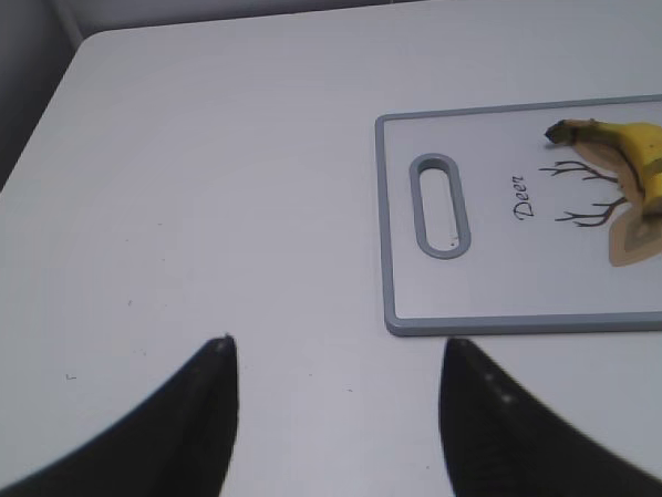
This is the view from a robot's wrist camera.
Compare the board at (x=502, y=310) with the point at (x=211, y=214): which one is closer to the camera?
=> The board at (x=502, y=310).
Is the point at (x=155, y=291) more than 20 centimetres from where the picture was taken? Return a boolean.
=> True
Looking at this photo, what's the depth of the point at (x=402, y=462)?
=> ~32.0 centimetres.
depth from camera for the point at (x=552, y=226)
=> ~40.6 centimetres.
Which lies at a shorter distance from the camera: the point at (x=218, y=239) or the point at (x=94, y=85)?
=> The point at (x=218, y=239).
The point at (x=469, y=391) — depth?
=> ~9.9 centimetres.
